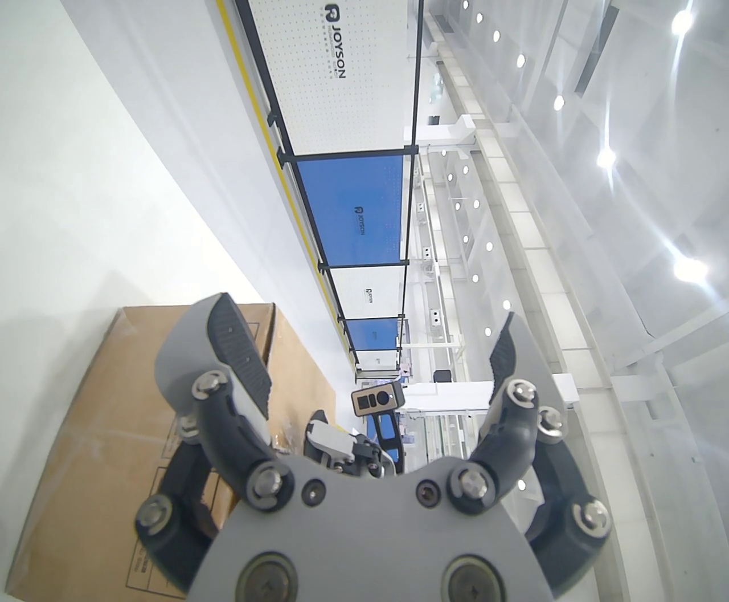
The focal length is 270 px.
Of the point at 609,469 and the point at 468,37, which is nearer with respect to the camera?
the point at 609,469

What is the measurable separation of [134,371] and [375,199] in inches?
104.06

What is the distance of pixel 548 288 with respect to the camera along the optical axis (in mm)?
4909

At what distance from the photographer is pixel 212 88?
4.538 feet

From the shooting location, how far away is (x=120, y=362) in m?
0.222

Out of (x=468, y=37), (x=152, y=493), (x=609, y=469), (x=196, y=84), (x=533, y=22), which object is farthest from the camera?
(x=468, y=37)

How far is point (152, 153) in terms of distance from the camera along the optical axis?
0.978 ft

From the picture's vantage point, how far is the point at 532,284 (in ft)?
17.367

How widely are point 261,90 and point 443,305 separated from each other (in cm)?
588.3

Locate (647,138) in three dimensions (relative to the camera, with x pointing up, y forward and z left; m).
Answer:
(2.146, 3.216, -3.621)

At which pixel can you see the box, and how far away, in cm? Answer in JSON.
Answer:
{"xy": [101, 410], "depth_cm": 19.6}

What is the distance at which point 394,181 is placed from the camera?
2.479m

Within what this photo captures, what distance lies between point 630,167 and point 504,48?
13.794 ft

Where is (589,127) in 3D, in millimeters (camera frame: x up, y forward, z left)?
(2784, 4083, -3481)

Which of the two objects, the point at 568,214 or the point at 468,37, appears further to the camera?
the point at 468,37

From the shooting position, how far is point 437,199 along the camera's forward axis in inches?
292.27

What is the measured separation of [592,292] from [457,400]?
3.143m

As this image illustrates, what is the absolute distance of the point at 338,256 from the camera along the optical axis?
329.9 cm
